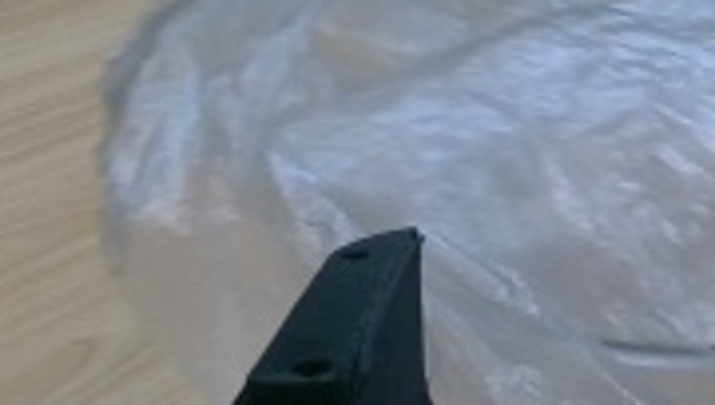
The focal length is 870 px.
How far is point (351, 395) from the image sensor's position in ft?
0.24

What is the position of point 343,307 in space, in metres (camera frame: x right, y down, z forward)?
(-0.001, 0.010, 0.086)

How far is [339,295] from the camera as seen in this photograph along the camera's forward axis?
8.9 centimetres

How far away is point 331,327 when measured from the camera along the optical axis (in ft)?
0.27

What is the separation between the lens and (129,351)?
1.080ft

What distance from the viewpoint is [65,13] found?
1.572ft

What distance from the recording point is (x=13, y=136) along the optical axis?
415 mm

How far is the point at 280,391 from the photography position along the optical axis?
0.237 ft

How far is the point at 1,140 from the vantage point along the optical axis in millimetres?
412

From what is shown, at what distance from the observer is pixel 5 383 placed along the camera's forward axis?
0.32m

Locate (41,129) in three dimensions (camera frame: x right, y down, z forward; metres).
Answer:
(-0.136, -0.032, 0.417)
